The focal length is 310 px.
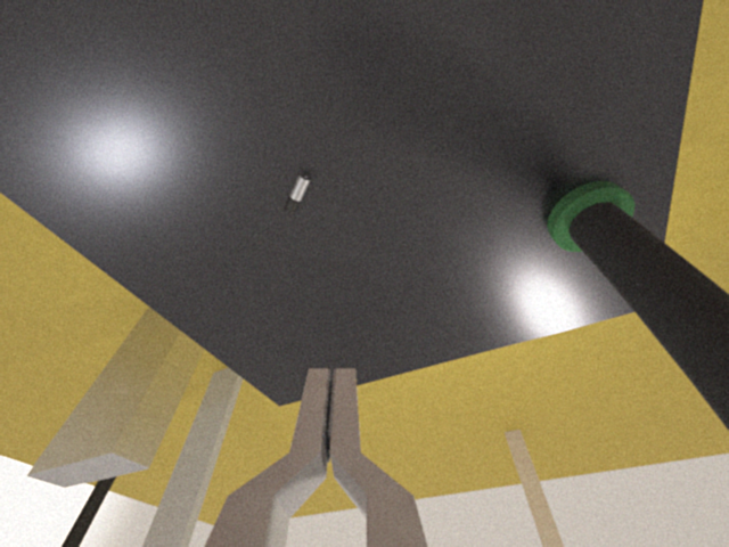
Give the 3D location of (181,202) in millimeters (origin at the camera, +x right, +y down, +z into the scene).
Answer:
(-222, -87, 383)

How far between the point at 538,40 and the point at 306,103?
0.22 metres

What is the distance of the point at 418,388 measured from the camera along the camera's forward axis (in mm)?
2332

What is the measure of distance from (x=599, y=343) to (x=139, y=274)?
7.991 feet

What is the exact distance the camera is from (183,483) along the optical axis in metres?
1.62

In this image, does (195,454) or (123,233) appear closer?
(123,233)

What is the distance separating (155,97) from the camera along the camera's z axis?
0.31 m

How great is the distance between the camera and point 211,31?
278mm

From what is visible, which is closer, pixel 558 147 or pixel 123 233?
pixel 558 147

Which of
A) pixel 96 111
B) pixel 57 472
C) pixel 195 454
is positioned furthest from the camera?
pixel 195 454

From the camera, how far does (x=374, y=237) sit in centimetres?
41.7

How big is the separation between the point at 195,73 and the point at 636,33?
40.3 cm

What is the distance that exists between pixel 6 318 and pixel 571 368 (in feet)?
11.65

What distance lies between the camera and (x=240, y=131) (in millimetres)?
331

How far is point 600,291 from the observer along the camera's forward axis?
0.48 metres

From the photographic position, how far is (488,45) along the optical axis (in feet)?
0.94

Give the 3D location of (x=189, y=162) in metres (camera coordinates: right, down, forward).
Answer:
(-0.195, -0.124, 0.352)

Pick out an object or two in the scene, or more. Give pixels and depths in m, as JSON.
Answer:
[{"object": "battery", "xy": [296, 194], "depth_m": 0.362}]
